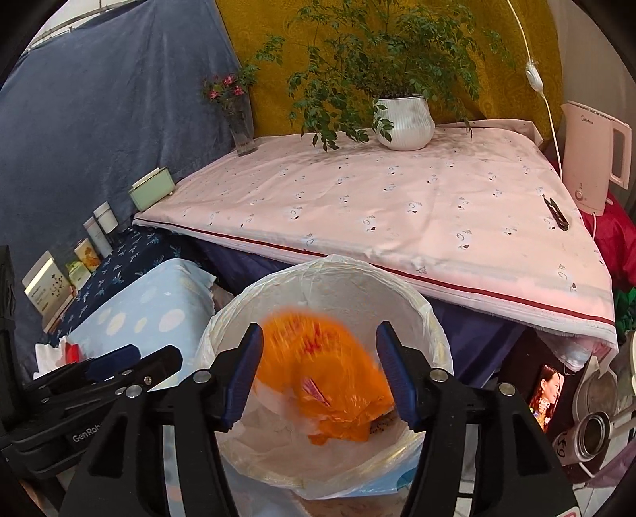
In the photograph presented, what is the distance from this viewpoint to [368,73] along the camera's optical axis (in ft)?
1.536

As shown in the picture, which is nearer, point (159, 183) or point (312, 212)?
point (312, 212)

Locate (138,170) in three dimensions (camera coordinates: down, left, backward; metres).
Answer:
(-0.427, 0.807, -0.812)

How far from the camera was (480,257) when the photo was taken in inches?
8.73

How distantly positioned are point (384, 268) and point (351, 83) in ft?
1.659

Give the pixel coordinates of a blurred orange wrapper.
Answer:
(318,358)

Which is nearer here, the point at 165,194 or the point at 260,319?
the point at 260,319

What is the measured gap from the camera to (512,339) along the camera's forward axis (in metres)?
0.380

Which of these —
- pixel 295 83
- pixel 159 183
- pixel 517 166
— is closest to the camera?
pixel 517 166

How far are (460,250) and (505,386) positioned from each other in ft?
0.678

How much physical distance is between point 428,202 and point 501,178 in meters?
0.191

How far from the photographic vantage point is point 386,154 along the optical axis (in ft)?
1.749

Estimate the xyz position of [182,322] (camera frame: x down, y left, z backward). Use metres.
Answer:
(0.081, 0.201, -0.315)

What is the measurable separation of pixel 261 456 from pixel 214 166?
3.658ft

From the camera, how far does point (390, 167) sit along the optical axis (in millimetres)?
463

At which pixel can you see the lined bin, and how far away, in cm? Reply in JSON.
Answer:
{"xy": [430, 318], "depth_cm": 20.9}

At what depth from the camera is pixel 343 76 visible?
47.6 centimetres

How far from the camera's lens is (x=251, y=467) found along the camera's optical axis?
0.139 metres

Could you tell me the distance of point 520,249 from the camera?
21.4 centimetres
